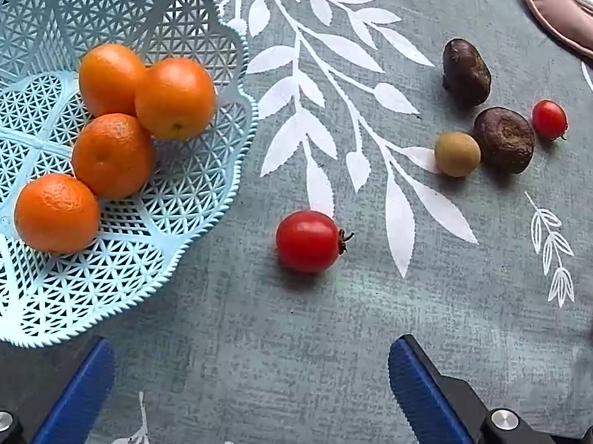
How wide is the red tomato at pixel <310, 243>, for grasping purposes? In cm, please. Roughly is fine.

3 cm

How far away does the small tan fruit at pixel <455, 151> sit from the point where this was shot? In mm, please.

186 mm

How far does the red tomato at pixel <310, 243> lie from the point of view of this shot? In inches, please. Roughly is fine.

7 in

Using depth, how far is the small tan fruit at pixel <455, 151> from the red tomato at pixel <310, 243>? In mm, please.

99 mm

